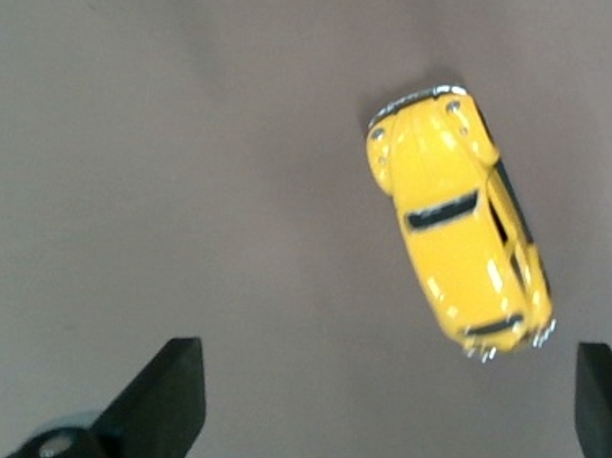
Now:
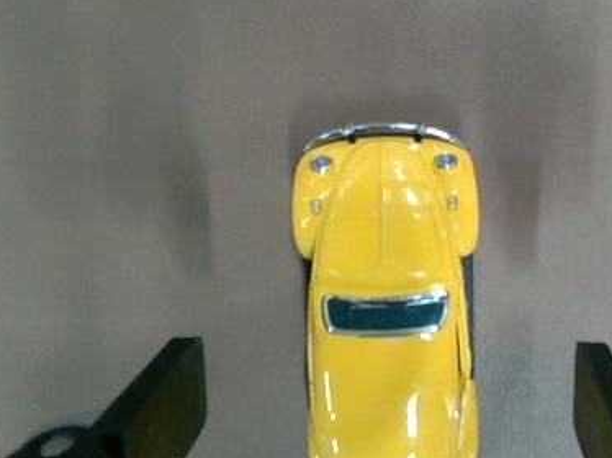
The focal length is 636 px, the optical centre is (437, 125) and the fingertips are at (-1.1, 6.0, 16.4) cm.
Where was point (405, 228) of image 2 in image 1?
[439, 156]
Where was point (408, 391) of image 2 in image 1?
[477, 256]
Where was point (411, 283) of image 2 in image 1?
[453, 190]
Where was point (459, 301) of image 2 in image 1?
[489, 192]
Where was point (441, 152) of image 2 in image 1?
[449, 101]
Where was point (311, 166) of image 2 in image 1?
[373, 137]
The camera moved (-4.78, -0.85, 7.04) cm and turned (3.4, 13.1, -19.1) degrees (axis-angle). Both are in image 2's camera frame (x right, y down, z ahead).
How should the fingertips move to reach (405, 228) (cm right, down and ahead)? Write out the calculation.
Match in image 1: (439, 156)
Lens distortion: small
Without the rotation = (439, 156) rotated by (-3.4, -13.1, 19.1) degrees = (276, 169)
Disparity in x = 276 - 405 = -129 px
Pixels from centre = 276 - 437 = -161 px
Depth = (focal length * move right - pixels from centre * move ahead) / disparity = (636 * (-4.78) - (-161) * 7.04) / (-129) = (-3040.08 - (-1133.44)) / (-129) = -1906.64 / (-129) = 14.8 cm
Right of the camera = (x - centre x) * depth / focal length = (405 - 437) * 14.8 / 636 = -0.7 cm
Down from the camera = (y - centre y) * depth / focal length = (228 - 125) * 14.8 / 636 = 2.4 cm
From the fingertips = (right, down, depth) - fingertips = (-0.7, 2.4, 14.8) - (-1.1, 6.0, 16.4) = (0.4, -3.6, -1.6) cm
Would closing now pinch that exact spot? no
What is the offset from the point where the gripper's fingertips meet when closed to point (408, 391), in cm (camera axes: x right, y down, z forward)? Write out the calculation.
Match in image 1: (477, 256)
Lens distortion: small
Without the rotation = (477, 256) rotated by (-3.4, -13.1, 19.1) degrees = (279, 280)
Disparity in x = 279 - 408 = -129 px
Pixels from centre = 279 - 437 = -158 px
Depth = (focal length * move right - pixels from centre * move ahead) / disparity = (636 * (-4.78) - (-158) * 7.04) / (-129) = (-3040.08 - (-1112.32)) / (-129) = -1927.76 / (-129) = 14.9 cm
Right of the camera = (x - centre x) * depth / focal length = (408 - 437) * 14.9 / 636 = -0.7 cm
Down from the camera = (y - centre y) * depth / focal length = (391 - 125) * 14.9 / 636 = 6.2 cm
From the fingertips = (right, down, depth) - fingertips = (-0.7, 6.2, 14.9) - (-1.1, 6.0, 16.4) = (0.4, 0.2, -1.5) cm
Would closing now pinch that exact spot? yes
